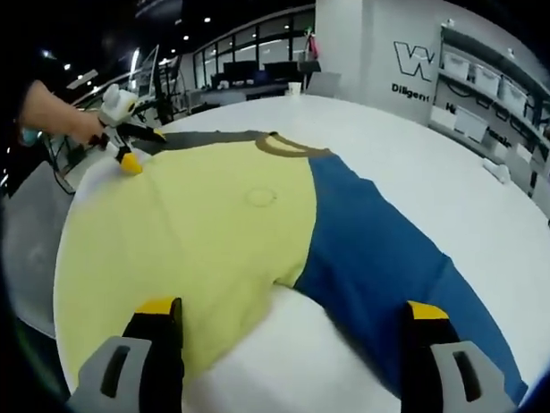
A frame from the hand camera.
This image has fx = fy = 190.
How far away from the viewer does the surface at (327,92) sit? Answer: 194.9 centimetres
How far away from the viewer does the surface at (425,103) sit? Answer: 148.4 centimetres
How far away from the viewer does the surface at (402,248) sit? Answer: 13.7 centimetres
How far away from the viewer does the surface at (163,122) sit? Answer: 79.9 centimetres
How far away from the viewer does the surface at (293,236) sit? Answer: 15.6 centimetres
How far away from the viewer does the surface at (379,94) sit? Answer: 187.8 centimetres
